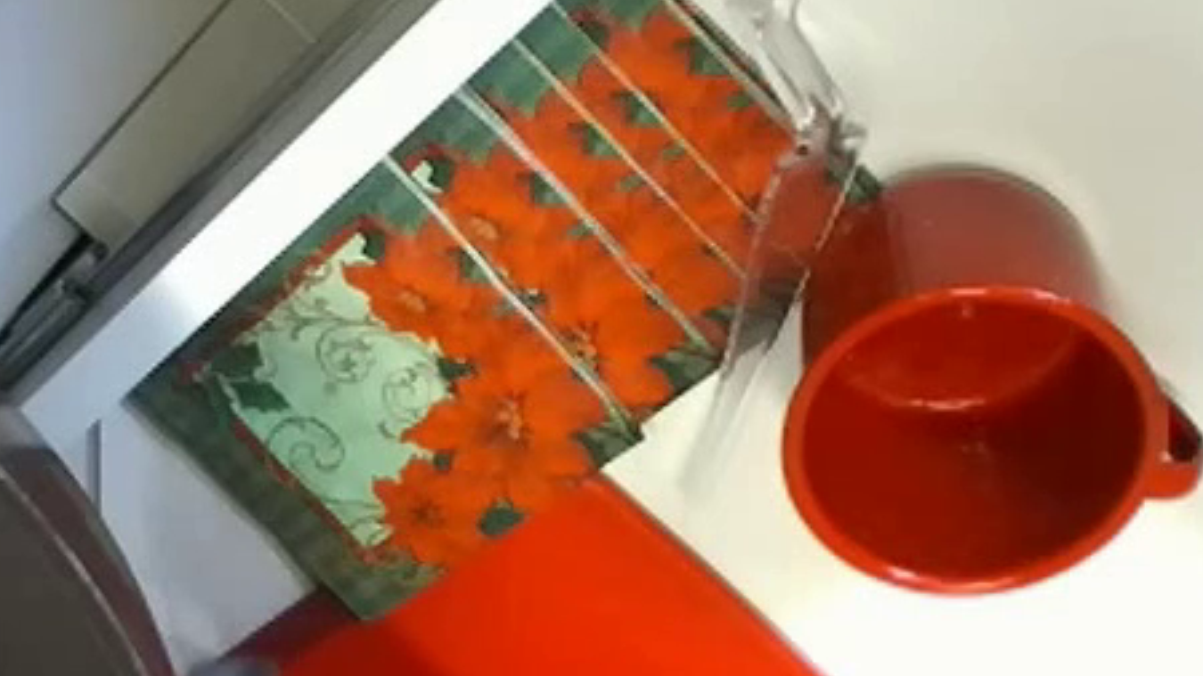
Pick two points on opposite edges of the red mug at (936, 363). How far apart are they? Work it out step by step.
Actual size: about 11.4 cm
Endpoints: (848, 211), (1057, 571)
Size in pixels = sqrt((1057 - 848)^2 + (571 - 211)^2) = 416 px
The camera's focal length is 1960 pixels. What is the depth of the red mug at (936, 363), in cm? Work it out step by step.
Distance = focal length * actual size / size in pixels = 1960 * 11.4 / 416 = 53.7 cm
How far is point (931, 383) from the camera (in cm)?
56.2
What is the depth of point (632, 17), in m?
0.530
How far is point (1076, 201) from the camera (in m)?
0.540
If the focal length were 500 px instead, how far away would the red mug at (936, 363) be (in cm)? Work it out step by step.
Distance = focal length * actual size / size in pixels = 500 * 11.4 / 416 = 13.7 cm
